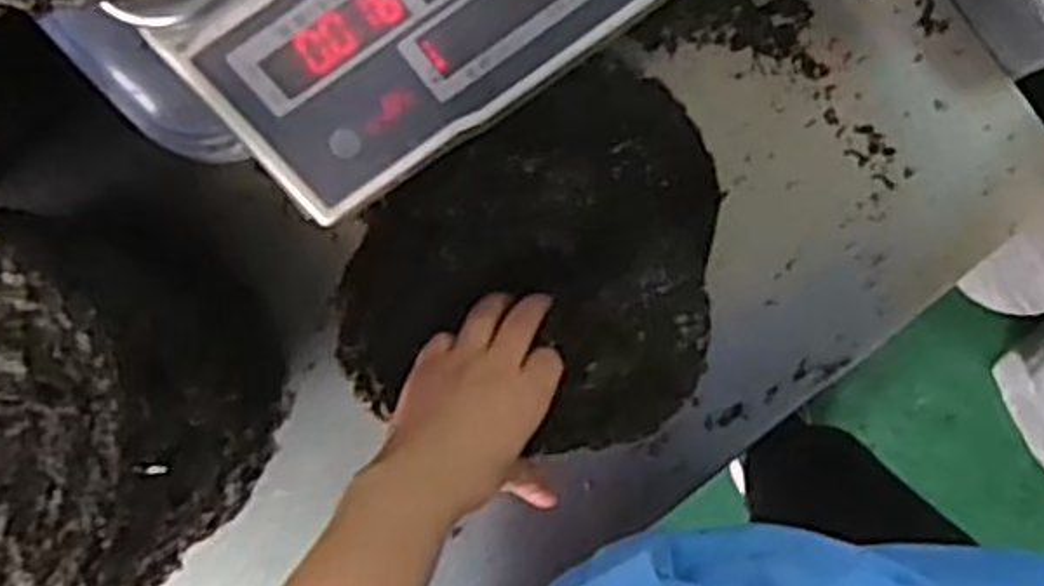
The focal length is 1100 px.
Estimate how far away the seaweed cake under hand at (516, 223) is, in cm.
67.8
